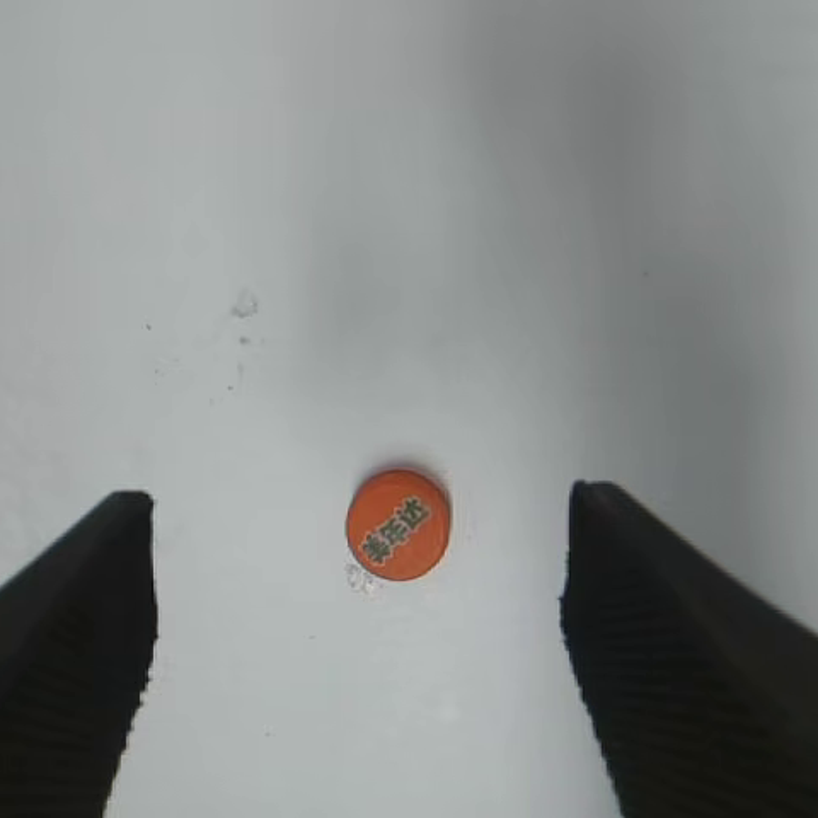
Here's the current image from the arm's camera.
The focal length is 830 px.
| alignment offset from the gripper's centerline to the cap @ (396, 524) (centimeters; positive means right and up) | [1.1, -5.6] |
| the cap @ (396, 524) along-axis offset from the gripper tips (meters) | 0.089 |
